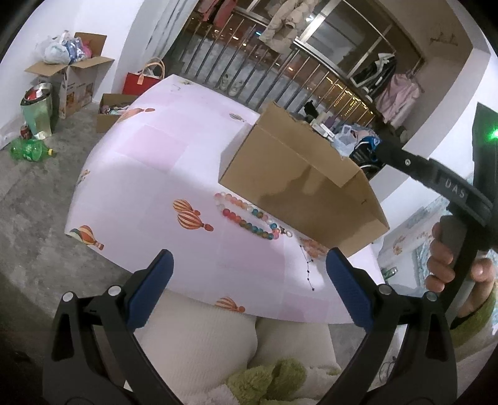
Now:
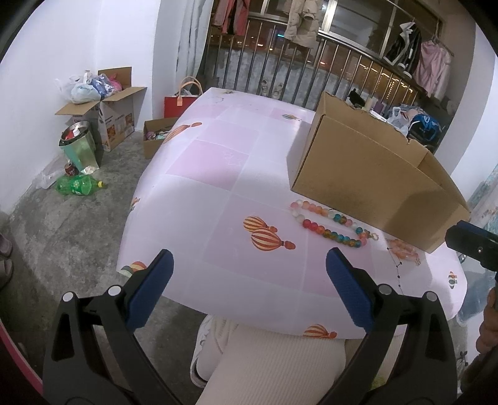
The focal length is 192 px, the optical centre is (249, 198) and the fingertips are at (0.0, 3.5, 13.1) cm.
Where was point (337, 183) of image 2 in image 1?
[261, 183]
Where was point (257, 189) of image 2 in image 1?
[189, 177]
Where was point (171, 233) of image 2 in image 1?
[114, 204]
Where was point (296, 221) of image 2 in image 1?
[218, 209]
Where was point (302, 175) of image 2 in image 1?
[229, 172]
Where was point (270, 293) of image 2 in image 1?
[188, 264]
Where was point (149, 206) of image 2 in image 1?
[98, 179]
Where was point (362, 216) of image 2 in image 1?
[280, 215]
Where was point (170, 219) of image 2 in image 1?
[113, 193]
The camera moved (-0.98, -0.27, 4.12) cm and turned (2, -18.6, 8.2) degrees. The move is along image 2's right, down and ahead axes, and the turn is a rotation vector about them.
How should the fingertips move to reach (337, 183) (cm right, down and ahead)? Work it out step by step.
Same point in image 1: (261, 183)
Lens distortion: too large to triangulate
Depth ≈ 21.9 cm
Right of the camera ≈ 10.9 cm
Down from the camera ≈ -1.8 cm
Offset = (right, down, depth) - fingertips = (10.9, -1.8, 21.9) - (0.0, 3.5, 13.1) = (10.9, -5.3, 8.8) cm
Between the fingers? no
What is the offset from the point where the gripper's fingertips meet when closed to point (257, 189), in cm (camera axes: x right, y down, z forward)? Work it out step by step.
Same point in image 1: (189, 177)
Lens distortion: small
Corrected for the turn = (189, 177) rotated by (-2, 18.6, -8.2) degrees = (251, 189)
Disparity in x = 251 - 257 = -6 px, too small to triangulate
Depth ≈ 24.4 cm
Right of the camera = (x - centre x) * depth / focal length = (257 - 249) * 24.4 / 192 = 1.0 cm
Down from the camera = (y - centre y) * depth / focal length = (189 - 198) * 24.4 / 192 = -1.1 cm
Offset = (right, down, depth) - fingertips = (1.0, -1.1, 24.4) - (0.0, 3.5, 13.1) = (1.0, -4.6, 11.3) cm
Between the fingers? no
